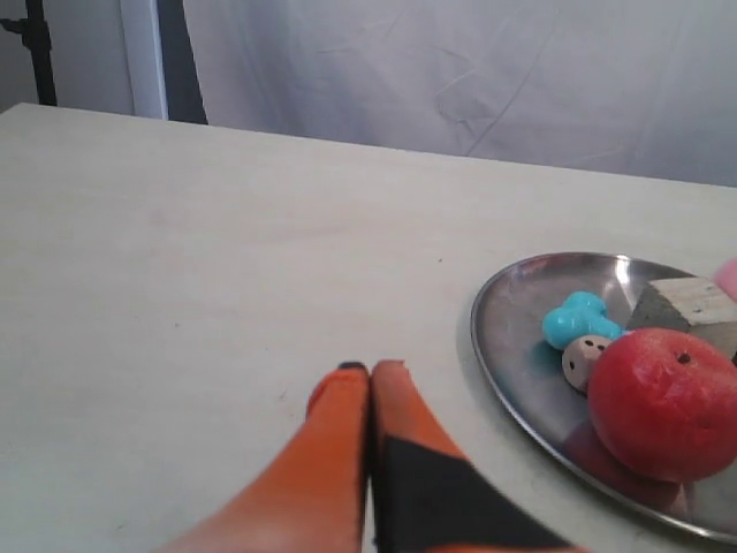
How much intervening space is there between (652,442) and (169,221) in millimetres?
399

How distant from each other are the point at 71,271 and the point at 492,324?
31.4 cm

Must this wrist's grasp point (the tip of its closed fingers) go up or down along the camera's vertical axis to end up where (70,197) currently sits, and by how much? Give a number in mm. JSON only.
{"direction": "up", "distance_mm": 80}

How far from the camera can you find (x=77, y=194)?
52.0 centimetres

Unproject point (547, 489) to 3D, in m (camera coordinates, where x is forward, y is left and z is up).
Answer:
(0.308, -0.098, -0.128)

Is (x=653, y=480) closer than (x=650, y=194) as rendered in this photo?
Yes

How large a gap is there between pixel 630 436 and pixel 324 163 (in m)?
0.432

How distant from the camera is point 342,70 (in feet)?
2.556

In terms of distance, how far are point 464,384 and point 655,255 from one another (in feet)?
0.949

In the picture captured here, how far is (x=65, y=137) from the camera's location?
61.2 cm

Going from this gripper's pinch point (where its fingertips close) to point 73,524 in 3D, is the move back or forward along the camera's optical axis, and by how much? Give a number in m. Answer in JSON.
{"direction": "forward", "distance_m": 0.149}

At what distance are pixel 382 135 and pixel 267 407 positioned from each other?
1.830 ft

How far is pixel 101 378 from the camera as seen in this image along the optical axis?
34.5 cm

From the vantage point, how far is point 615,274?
485mm

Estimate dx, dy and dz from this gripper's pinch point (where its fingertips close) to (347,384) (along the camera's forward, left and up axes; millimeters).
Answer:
(-17, 5, 8)

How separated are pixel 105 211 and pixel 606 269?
43.8cm

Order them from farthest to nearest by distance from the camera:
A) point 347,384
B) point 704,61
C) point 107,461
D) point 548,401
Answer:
point 704,61 > point 548,401 > point 107,461 > point 347,384

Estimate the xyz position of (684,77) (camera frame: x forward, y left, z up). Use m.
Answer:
(0.763, -0.424, 0.231)

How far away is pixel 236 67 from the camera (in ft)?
2.635

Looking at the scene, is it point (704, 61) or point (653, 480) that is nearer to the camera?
point (653, 480)

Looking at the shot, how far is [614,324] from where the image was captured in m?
0.398

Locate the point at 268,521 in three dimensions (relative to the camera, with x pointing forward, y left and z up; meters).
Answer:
(0.064, 0.011, -0.030)

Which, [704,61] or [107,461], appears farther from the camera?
[704,61]

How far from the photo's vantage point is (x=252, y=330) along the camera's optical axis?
0.394 m

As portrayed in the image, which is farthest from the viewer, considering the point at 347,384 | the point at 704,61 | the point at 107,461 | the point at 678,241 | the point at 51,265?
the point at 704,61

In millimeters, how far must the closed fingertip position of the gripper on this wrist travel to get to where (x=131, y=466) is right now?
231

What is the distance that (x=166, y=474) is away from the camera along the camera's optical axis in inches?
11.65
